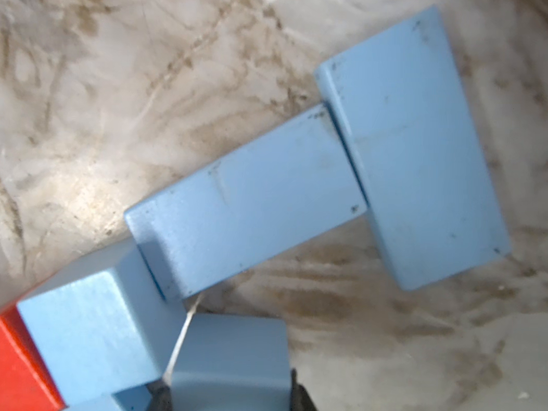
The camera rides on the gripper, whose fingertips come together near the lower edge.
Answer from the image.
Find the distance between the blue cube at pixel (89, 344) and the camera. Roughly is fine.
0.09 m.

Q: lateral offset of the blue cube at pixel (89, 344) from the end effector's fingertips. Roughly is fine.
Left by 0.04 m.

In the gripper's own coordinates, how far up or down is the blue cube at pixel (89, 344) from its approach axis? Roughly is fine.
Up by 0.02 m.

